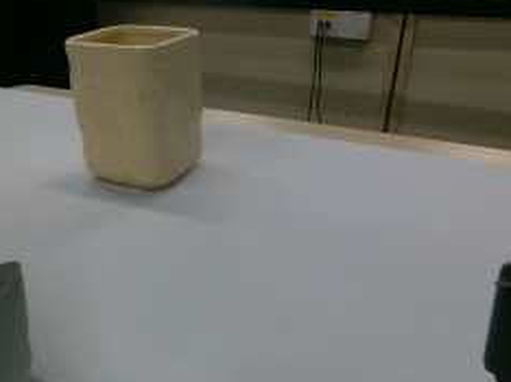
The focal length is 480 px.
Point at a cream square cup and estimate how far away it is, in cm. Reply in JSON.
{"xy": [134, 62], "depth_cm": 31.7}
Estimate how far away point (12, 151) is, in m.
0.452
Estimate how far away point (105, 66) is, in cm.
32.6
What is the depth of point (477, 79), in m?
1.326
